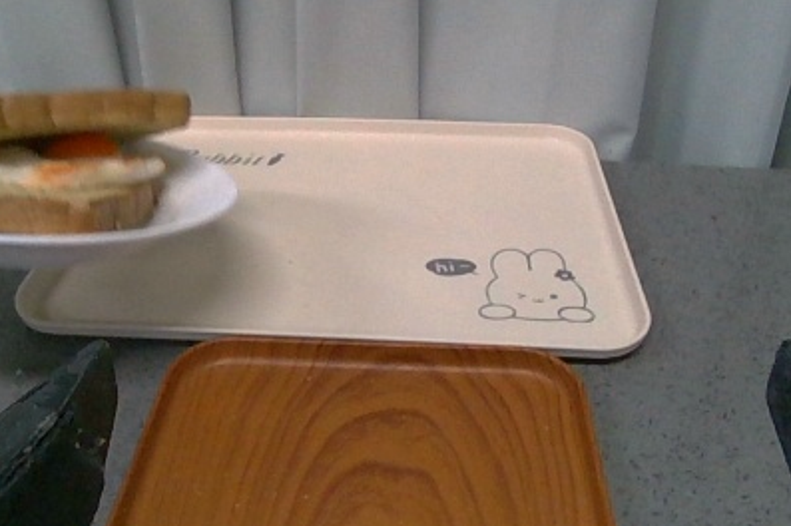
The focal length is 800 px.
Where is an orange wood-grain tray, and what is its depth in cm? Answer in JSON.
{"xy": [357, 497], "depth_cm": 36.6}
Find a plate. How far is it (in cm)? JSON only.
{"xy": [198, 194], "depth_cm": 44.5}
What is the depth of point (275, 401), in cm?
41.8
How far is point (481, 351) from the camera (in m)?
0.44
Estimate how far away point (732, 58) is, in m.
0.60
